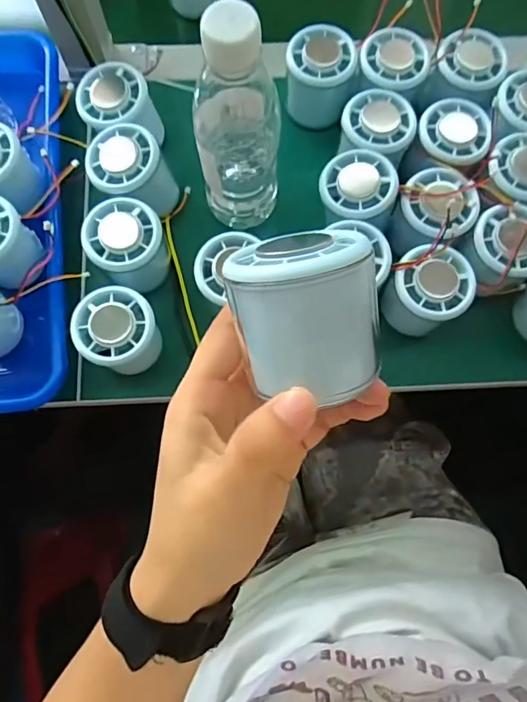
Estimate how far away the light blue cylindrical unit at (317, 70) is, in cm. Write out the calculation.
Edges: (320, 24), (320, 130)
True size: about 9.1 cm
Apparent size = 130 - 24 = 106 px
Focal length: about 480 px
Depth = focal length * true size / apparent size = 480 * 9.1 / 106 = 41.2 cm
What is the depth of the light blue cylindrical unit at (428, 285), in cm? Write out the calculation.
Edges: (382, 292), (476, 292)
True size: about 7.1 cm
Apparent size = 476 - 382 = 94 px
Depth = focal length * true size / apparent size = 480 * 7.1 / 94 = 36.3 cm
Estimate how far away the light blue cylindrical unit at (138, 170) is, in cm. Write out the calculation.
Edges: (85, 153), (180, 194)
True size: about 8.2 cm
Apparent size = sqrt((180 - 85)^2 + (194 - 153)^2) = 103 px
Depth = focal length * true size / apparent size = 480 * 8.2 / 103 = 38.2 cm
